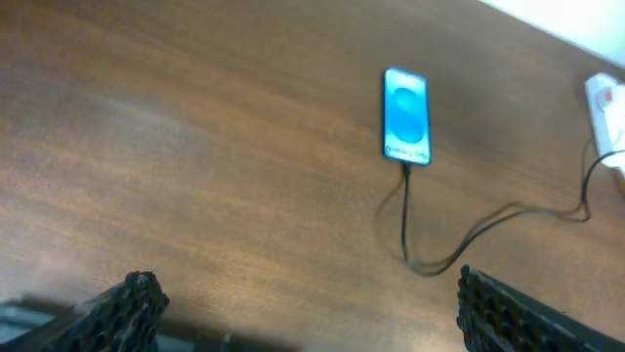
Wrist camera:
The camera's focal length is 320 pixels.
### The phone: still ahead of the fingertips after they advance 300 millimeters in the direction they face?
yes

### Estimate the left/right move needed to align the gripper with the phone. (Unit: mm) Leave out the unit. Count right as positive.
143

